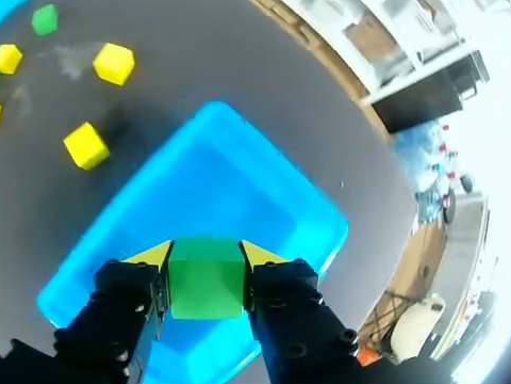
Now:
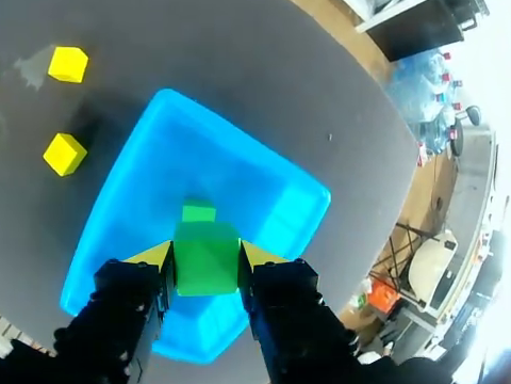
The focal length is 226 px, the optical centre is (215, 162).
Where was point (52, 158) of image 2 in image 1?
[73, 146]
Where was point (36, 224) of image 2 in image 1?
[30, 214]
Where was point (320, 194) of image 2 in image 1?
[339, 226]
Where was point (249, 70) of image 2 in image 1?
[278, 112]
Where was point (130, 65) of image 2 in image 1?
[171, 82]
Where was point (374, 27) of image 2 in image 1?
[379, 100]
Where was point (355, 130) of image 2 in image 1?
[363, 181]
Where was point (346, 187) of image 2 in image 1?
[352, 233]
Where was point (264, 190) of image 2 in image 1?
[279, 224]
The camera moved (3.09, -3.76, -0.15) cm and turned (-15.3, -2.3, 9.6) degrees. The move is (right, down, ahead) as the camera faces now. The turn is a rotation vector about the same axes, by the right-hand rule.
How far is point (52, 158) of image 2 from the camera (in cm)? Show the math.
In image 1: (73, 146)
Lens distortion: too large to triangulate
Estimated depth ~ 17.6 cm
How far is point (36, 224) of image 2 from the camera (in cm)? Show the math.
In image 1: (30, 214)
Lens distortion: too large to triangulate
Estimated depth ~ 20.3 cm
